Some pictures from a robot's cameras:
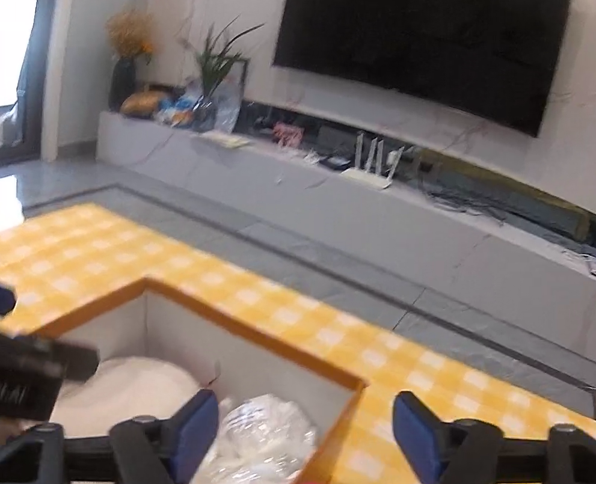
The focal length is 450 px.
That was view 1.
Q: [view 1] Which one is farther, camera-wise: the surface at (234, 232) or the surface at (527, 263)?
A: the surface at (234, 232)
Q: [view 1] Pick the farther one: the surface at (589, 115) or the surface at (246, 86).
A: the surface at (246, 86)
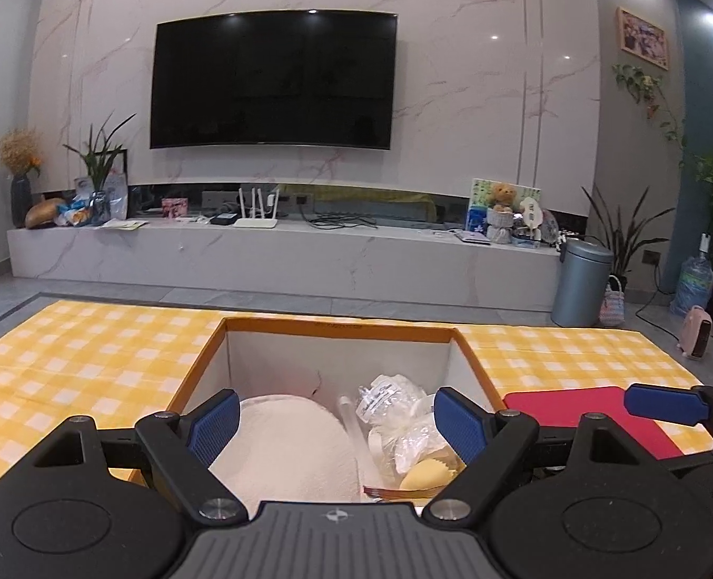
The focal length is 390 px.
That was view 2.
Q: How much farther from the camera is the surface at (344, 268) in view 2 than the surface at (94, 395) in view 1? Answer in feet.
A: 4.8 feet
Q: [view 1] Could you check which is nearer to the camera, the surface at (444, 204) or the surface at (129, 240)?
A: the surface at (129, 240)
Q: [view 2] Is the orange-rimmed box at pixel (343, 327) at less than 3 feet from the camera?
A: yes
